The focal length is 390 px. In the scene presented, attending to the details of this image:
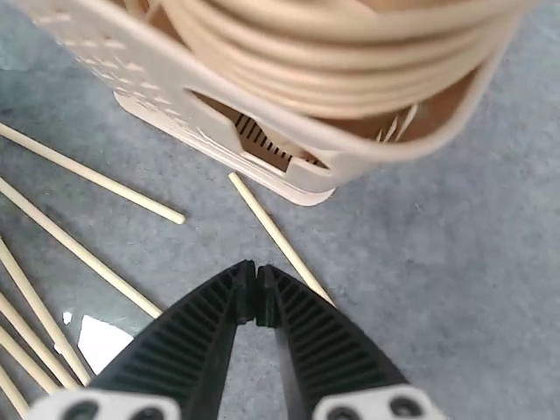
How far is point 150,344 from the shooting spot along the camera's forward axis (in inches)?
3.56

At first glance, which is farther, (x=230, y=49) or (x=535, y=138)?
(x=535, y=138)

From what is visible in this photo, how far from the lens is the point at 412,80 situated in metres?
0.068

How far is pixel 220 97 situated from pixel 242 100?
0.038ft

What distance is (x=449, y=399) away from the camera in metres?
0.233

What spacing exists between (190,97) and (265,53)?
0.061m

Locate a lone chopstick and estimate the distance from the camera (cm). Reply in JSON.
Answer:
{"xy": [276, 235], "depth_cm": 23.1}

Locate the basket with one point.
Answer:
[262,131]

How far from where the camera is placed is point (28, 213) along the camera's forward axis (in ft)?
0.750

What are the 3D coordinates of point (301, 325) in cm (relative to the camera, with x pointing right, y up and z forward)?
(0.3, -2.9, 10.1)

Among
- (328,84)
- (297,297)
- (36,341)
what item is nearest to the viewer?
(328,84)

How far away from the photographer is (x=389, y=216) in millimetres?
239

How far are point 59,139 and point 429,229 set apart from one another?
0.742 feet

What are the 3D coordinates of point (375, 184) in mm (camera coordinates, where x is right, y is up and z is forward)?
(53, 16, 240)

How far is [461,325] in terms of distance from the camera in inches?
9.30

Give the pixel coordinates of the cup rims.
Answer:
(350, 61)

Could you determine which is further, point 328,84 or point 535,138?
point 535,138

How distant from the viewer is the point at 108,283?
0.228 metres

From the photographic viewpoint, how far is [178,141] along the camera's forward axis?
23.6 centimetres
